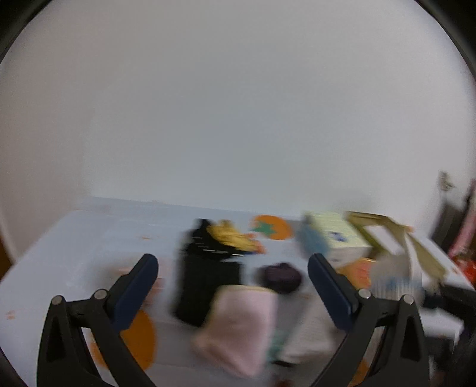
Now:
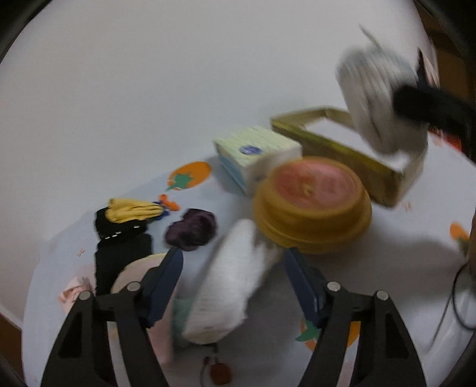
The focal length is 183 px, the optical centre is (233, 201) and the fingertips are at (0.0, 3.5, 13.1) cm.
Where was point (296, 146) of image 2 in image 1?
[368, 246]
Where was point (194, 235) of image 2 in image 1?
[290, 285]
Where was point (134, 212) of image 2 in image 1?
[240, 241]
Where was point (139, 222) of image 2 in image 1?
[236, 250]
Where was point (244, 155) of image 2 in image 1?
[332, 238]
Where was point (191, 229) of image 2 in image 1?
[291, 279]
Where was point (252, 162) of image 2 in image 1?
[337, 246]
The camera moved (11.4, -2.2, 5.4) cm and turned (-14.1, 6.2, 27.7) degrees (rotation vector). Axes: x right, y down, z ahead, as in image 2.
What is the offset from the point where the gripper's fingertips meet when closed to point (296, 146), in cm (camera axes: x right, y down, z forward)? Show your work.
Match in image 1: (368, 246)
Lens distortion: too large to triangulate
Depth by eye ≈ 22.1 cm
Right of the camera ≈ 8.2 cm
Down from the camera ≈ -7.1 cm
Offset = (right, down, depth) - fingertips = (8.2, -7.1, 22.1) - (0.0, 3.5, 13.1) = (8.2, -10.6, 9.0) cm
Would closing now pinch that exact spot? no
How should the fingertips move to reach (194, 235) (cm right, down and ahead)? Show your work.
Match in image 1: (290, 285)
Lens distortion: too large to triangulate
Depth by eye ≈ 17.9 cm
Right of the camera = (x - centre x) × depth / focal length = (194 - 233) × 17.9 / 183 = -3.8 cm
Down from the camera = (y - centre y) × depth / focal length = (235 - 201) × 17.9 / 183 = 3.3 cm
Offset = (right, down, depth) - fingertips = (-3.8, 3.3, 17.9) - (0.0, 3.5, 13.1) = (-3.8, -0.2, 4.8) cm
Would closing now pinch that exact spot? no
